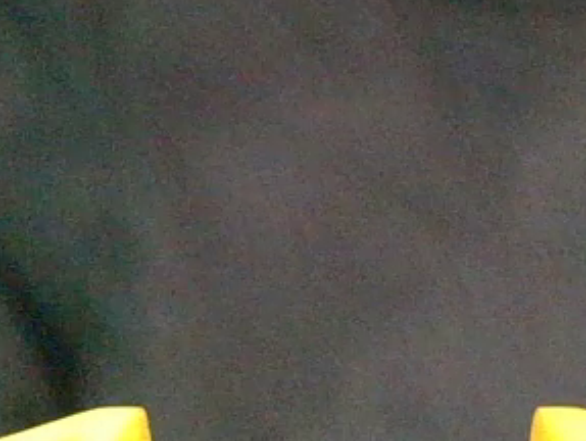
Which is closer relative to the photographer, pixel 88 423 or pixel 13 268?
pixel 88 423

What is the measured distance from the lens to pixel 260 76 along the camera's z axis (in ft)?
0.549

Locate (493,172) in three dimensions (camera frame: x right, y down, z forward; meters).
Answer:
(0.043, -0.010, 0.170)

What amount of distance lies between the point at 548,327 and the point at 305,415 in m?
0.057

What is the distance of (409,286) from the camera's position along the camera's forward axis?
17.4 cm

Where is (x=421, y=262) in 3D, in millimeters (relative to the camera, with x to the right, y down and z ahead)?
(28, 9, 173)

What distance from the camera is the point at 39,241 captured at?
174mm

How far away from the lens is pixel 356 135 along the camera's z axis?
0.169 m

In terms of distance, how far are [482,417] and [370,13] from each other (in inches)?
3.61

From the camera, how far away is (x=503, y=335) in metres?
0.176

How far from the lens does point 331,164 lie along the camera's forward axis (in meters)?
0.170

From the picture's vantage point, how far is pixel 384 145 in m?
0.169

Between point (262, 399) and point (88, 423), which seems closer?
point (88, 423)

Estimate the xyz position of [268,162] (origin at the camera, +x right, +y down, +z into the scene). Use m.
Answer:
(-0.005, -0.013, 0.170)

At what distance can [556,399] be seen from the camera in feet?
0.585

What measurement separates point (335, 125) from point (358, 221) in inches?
0.83

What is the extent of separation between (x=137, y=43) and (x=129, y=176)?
0.028m

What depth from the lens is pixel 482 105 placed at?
167 millimetres

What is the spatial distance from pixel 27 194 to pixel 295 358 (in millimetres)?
67

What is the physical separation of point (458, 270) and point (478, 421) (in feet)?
0.113
